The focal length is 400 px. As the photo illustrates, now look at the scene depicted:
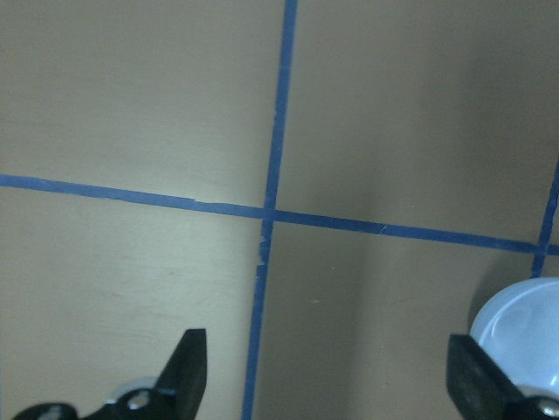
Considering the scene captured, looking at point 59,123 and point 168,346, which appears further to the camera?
point 168,346

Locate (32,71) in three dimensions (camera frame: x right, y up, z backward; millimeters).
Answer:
(-206, 116, -335)

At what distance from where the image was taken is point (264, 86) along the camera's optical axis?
336mm

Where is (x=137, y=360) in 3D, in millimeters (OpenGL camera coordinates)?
(-136, -140, -382)

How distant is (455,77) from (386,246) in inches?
5.99

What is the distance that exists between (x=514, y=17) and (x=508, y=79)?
48 mm

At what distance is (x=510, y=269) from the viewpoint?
1.194 feet

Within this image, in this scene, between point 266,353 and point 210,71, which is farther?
point 266,353

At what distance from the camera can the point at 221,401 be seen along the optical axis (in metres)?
0.390

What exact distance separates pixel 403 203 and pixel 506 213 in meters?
0.090

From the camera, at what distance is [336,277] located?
366 mm

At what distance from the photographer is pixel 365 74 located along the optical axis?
1.095 ft

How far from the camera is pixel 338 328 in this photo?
1.230 ft

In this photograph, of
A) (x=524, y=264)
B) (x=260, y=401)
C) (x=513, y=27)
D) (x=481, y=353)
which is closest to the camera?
(x=481, y=353)

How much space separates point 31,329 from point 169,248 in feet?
0.507

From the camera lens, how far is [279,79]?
335mm

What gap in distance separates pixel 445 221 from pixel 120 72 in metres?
0.304

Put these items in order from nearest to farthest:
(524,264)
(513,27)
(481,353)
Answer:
(481,353) < (513,27) < (524,264)

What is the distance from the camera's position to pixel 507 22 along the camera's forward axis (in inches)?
12.81

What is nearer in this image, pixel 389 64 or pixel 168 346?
pixel 389 64

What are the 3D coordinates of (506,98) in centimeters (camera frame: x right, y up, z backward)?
(18.7, 9.4, -33.6)

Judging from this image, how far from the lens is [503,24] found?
326mm

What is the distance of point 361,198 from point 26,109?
0.964 ft
